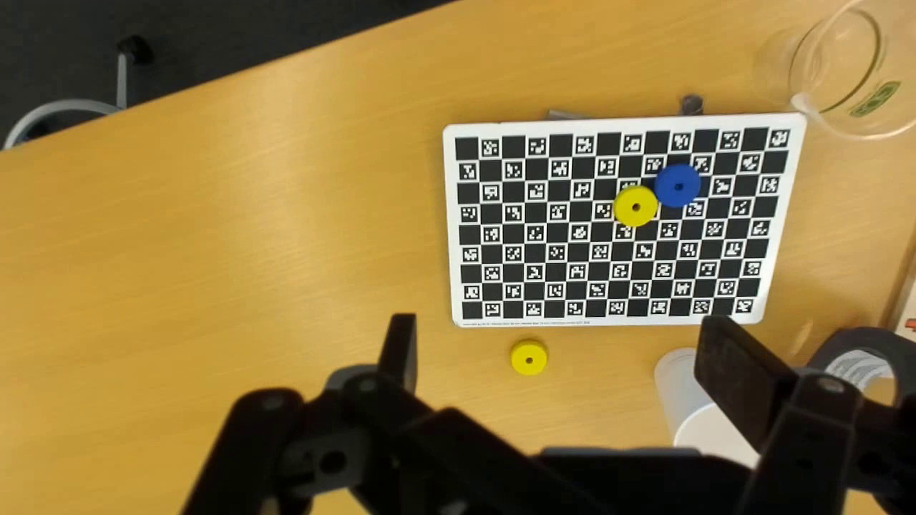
When the black tape roll seen at (873, 340) is moved to the white cup seen at (701, 430), is the motion up or down in the image?
Answer:
down
Taking the black tape roll seen at (873, 340) as reference, does the checkered board seen at (552, 267) lie to the right or left of it in the picture?
Answer:
left
Looking at the picture, would you say the checkered board seen at (552, 267) is left or right of the white cup seen at (701, 430)?
Answer:
left
